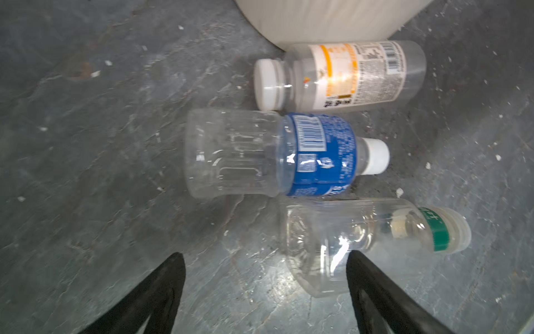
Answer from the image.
1. To reach the blue-labelled bottle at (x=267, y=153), what x, y, z offset in cm should be added to the fingertip position? Axes are the camera's: x right, y up, z forward.
(0.2, 5.4, 3.0)
